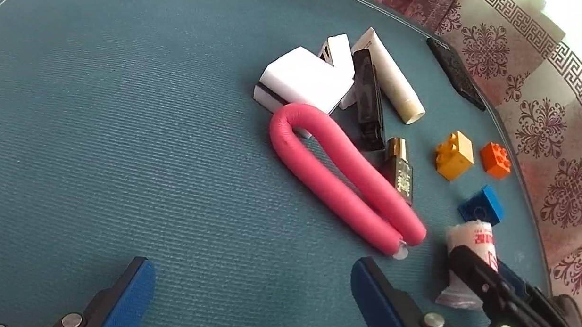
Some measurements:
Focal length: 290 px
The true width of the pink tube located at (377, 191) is 3.3cm.
